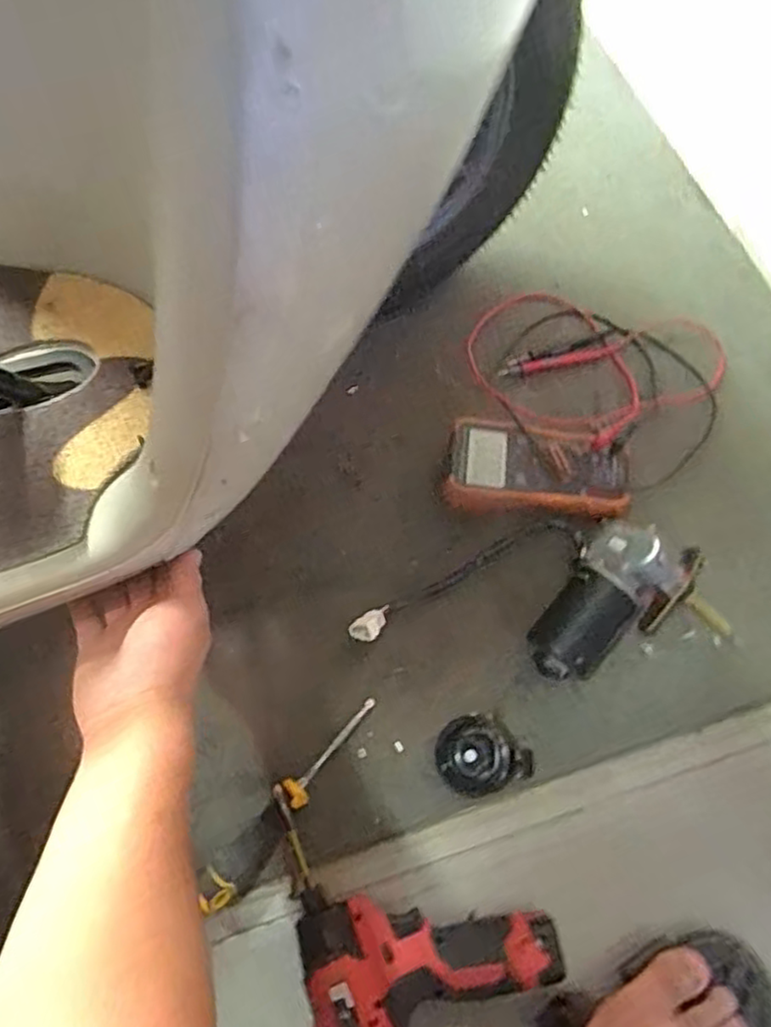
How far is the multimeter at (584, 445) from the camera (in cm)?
70.2
